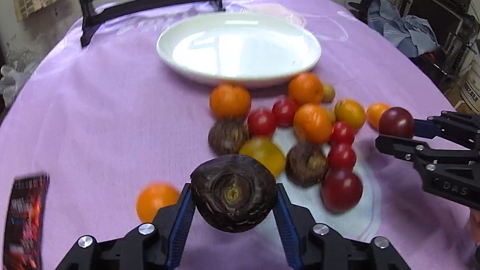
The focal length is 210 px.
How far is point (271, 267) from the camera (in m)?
0.14
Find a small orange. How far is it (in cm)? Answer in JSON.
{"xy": [311, 121], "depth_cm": 18.9}
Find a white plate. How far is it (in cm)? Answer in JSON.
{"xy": [248, 49], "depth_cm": 32.4}
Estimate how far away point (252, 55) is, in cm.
31.1
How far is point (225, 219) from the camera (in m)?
0.10
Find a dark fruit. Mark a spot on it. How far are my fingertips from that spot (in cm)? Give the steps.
Where the fingertips would meet: pixel (232, 192), depth ~ 13.1 cm
Dark fruit: pixel (233, 189), depth ~ 10.5 cm
Ahead = object depth - fingertip depth = 10.5 - 13.1 = -2.6 cm
Right of the fingertips ~ 0.0 cm
Down from the fingertips ~ -0.8 cm
Total distance = sqrt(ahead**2 + right**2 + down**2) = sqrt((-2.6)**2 + 0.0**2 + (-0.8)**2) = 2.7 cm
